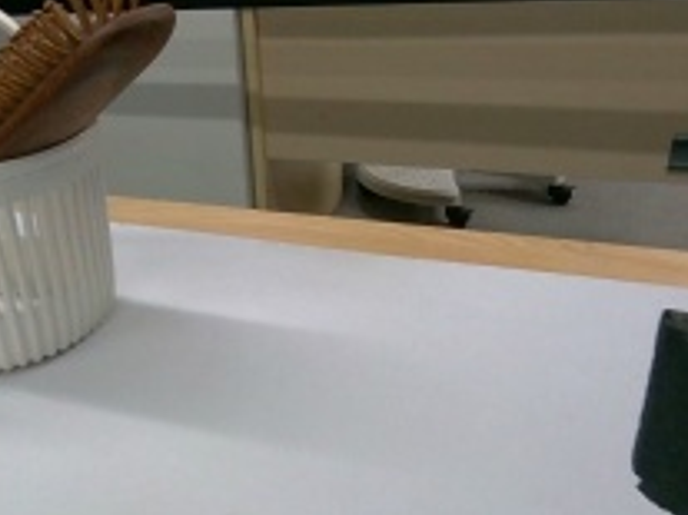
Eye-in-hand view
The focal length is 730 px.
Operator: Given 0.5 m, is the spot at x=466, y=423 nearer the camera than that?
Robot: yep
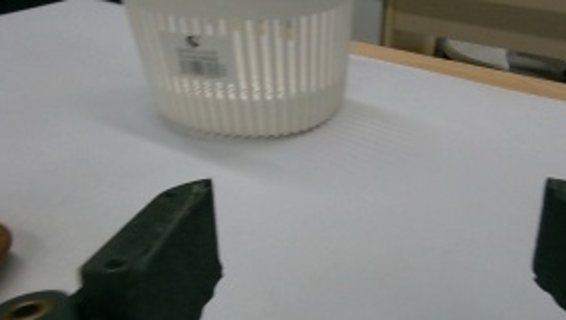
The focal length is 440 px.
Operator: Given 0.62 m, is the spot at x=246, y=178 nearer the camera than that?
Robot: yep
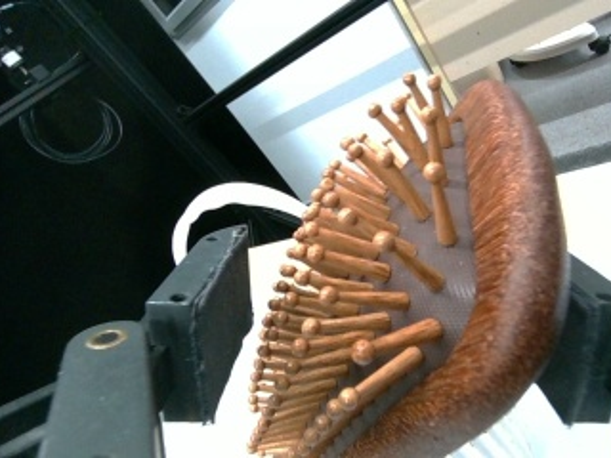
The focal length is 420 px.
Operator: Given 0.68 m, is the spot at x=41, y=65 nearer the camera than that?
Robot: nope
